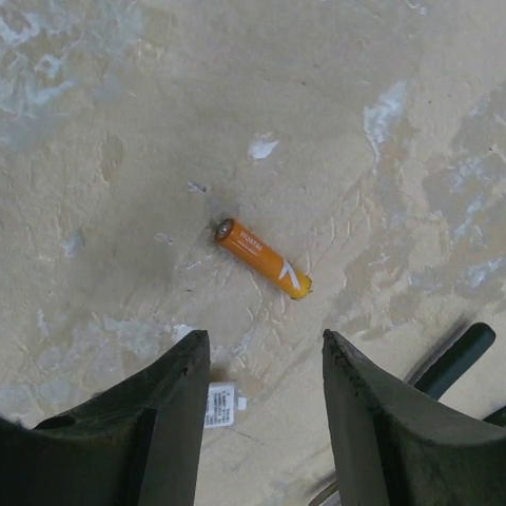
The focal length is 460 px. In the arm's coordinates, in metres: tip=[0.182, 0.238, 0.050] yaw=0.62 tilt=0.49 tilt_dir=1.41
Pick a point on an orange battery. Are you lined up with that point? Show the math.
Orange battery: at (234, 237)
Spot straight below the gripper: (234, 288)
Error right in the picture ≈ -0.002 m
Error up in the picture ≈ 0.025 m
Picture right, in the arm's axes = (cos(yaw), sin(yaw)) = (cos(0.62), sin(0.62)) = (0.814, 0.581)
Picture up, in the arm's axes = (-sin(yaw), cos(yaw)) = (-0.581, 0.814)
Move = error right × picture right + error up × picture up = -0.002 × (0.814, 0.581) + 0.025 × (-0.581, 0.814) = (-0.016, 0.019) m
Goal = tip + move = (0.182, 0.238) + (-0.016, 0.019) = (0.166, 0.257) m
Length of the move = √((-0.016)² + 0.019²) = 0.025 m
Lined up (within 0.02 m)? 0.025 ≥ 0.02, so no
